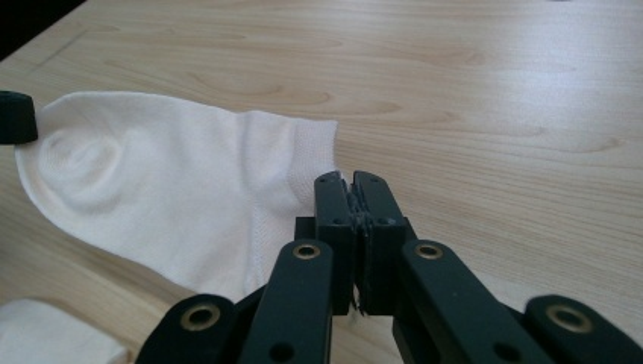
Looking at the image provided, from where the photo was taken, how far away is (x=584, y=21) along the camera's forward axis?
0.228 meters

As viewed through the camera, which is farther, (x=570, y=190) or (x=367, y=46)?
(x=367, y=46)

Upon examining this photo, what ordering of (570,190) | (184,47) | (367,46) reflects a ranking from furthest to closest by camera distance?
1. (184,47)
2. (367,46)
3. (570,190)

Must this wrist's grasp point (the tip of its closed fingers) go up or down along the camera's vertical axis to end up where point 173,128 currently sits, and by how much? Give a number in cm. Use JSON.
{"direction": "up", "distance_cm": 3.8}

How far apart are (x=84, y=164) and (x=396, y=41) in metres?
0.228

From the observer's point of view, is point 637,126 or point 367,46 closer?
point 637,126

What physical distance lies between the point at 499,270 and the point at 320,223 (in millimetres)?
110

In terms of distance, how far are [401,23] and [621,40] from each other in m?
0.145

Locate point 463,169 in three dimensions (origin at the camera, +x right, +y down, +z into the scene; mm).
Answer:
(79, -8, 181)

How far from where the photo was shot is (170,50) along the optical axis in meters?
0.320

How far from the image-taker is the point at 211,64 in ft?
0.955

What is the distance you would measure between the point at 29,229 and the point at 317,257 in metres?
0.248

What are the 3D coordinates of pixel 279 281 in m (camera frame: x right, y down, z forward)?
(-0.008, 0.019, 0.063)

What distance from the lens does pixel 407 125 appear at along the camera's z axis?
0.206 m

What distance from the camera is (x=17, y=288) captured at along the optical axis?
0.640 ft

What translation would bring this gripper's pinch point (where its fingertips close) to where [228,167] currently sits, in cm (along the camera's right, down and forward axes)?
(-5.6, -1.6, 5.5)

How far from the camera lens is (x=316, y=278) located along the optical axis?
0.210 feet

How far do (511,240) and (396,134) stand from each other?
0.087 meters

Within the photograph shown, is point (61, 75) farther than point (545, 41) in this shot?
Yes

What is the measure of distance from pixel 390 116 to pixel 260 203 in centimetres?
10.9

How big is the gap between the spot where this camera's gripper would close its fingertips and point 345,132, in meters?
0.109

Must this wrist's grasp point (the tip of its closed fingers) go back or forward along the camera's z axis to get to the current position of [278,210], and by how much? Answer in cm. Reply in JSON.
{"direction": "forward", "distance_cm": 3.5}

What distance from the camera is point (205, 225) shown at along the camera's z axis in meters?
0.161

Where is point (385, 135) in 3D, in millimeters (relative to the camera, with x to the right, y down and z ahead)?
(41, -29, 205)

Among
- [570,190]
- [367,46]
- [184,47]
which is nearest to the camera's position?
[570,190]

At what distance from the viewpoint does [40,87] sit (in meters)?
0.332

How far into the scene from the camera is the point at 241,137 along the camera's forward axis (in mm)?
171
